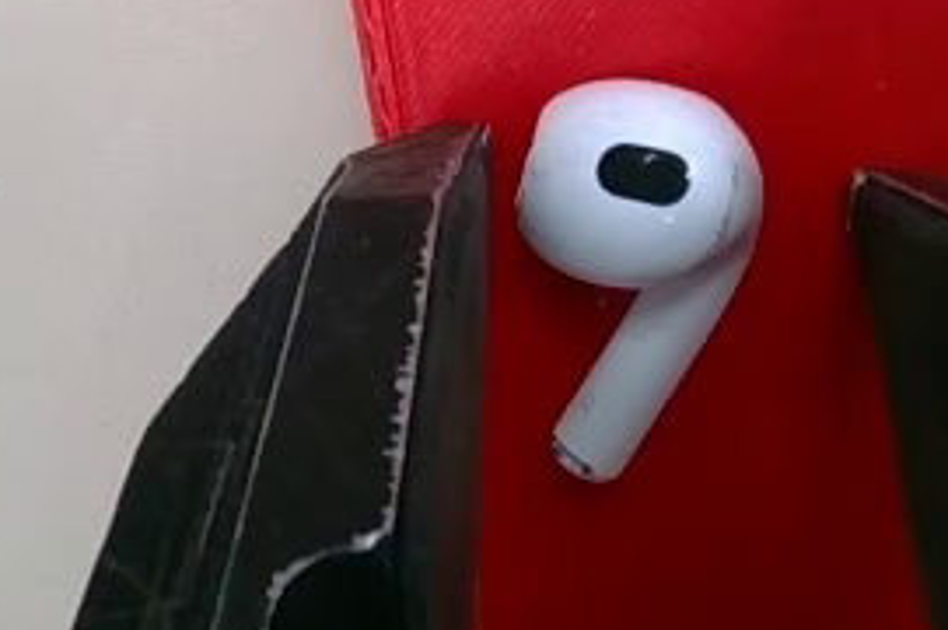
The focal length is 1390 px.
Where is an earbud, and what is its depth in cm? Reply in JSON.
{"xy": [645, 190], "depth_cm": 9.5}
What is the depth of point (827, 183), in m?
0.105
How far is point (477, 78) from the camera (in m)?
0.106
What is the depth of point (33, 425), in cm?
11.3
